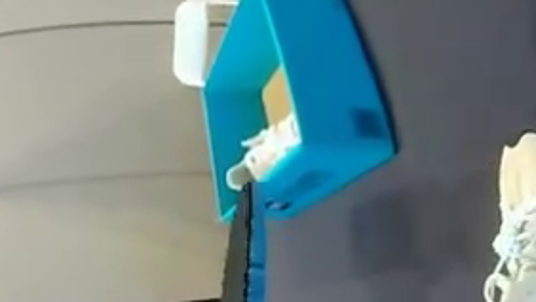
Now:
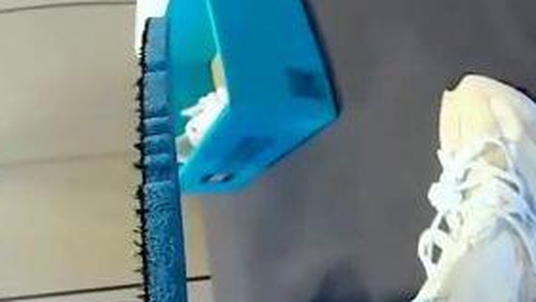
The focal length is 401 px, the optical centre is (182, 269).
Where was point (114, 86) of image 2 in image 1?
[152, 107]
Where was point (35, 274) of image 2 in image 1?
[76, 292]
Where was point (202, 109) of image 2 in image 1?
[262, 140]
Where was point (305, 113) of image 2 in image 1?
[366, 150]
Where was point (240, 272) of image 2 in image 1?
[298, 295]
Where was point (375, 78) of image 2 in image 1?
[433, 121]
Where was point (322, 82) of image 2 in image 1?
[381, 120]
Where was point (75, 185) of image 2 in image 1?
[115, 204]
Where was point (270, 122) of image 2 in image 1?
[335, 159]
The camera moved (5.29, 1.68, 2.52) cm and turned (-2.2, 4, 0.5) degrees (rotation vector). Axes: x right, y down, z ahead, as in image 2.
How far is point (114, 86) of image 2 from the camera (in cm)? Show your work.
Same point in image 1: (152, 107)
Lens distortion: too large to triangulate
Depth ≈ 179.2 cm
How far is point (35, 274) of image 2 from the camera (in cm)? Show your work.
Same point in image 1: (76, 292)
Lens distortion: too large to triangulate
Depth ≈ 162.8 cm
